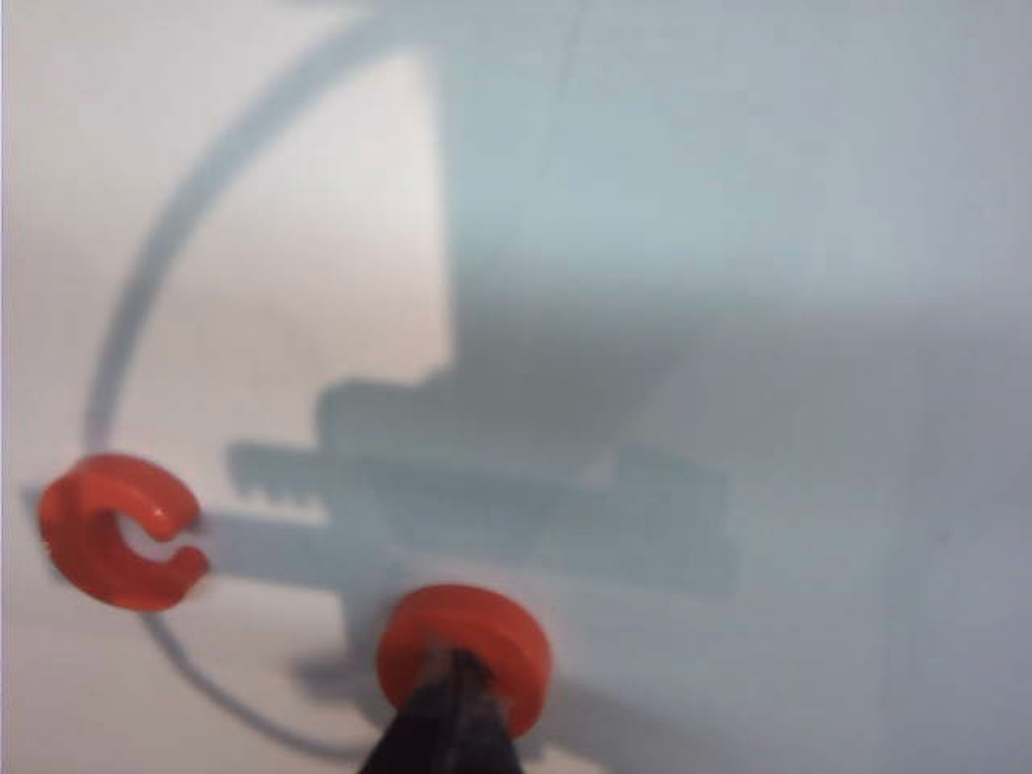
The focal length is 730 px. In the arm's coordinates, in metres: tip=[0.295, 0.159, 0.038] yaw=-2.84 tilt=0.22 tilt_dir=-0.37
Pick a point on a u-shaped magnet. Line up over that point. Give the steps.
U-shaped magnet: pixel (108, 484)
Spot straight below the gripper: (470, 633)
Error right in the image ≈ -0.048 m
Error up in the image ≈ 0.021 m
Image right, in the arm's axes = (cos(yaw), sin(yaw)) = (cos(-2.84), sin(-2.84)) = (-0.955, -0.297)
Image up, in the arm's axes = (-sin(yaw), cos(yaw)) = (0.297, -0.955)
Move = error right × image right + error up × image up = -0.048 × (-0.955, -0.297) + 0.021 × (0.297, -0.955) = (0.052, -0.006) m
Goal = tip + move = (0.295, 0.159) + (0.052, -0.006) = (0.347, 0.153) m
Distance to move = √(0.052² + (-0.006)²) = 0.052 m
Lined up already (within 0.02 m)? 0.052 ≥ 0.02, so no
